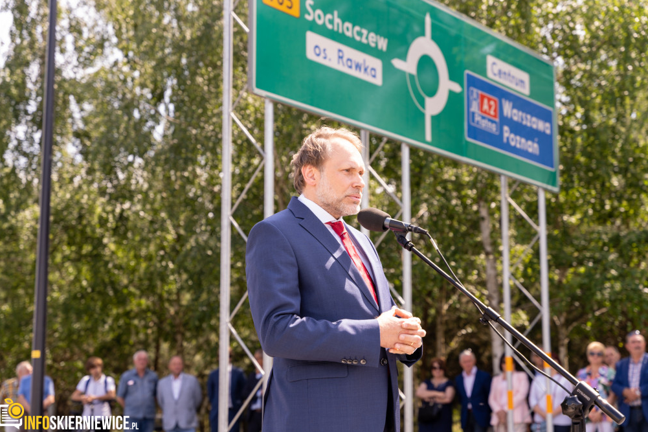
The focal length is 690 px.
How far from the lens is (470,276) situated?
15.6 m

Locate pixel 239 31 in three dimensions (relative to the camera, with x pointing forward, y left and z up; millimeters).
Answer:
(14625, 1796, 3908)

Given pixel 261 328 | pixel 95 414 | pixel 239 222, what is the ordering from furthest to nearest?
pixel 239 222 > pixel 95 414 > pixel 261 328

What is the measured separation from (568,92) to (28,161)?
40.6ft

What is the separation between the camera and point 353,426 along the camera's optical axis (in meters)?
2.30

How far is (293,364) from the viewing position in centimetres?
234

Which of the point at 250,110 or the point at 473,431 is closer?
the point at 473,431

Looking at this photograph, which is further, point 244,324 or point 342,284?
point 244,324

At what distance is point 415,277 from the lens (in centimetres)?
1407

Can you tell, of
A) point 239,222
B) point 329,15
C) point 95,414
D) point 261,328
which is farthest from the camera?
point 239,222

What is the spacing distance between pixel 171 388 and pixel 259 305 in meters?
8.27

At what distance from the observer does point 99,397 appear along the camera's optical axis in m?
9.80

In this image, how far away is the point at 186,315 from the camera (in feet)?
56.0

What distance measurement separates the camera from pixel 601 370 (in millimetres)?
8726

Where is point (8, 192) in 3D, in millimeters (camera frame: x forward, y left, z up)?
(15966, 7291, 554)

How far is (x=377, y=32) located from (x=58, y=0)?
444 inches

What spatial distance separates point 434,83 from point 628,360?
4.11 meters

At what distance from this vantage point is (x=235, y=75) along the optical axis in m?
15.4

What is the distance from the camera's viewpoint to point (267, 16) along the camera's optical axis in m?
6.48

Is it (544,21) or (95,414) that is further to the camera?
(544,21)

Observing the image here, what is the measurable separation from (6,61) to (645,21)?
14.1 meters

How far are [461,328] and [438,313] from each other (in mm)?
2222

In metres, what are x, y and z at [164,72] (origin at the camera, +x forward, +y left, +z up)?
(14.93, 3.46, 3.11)
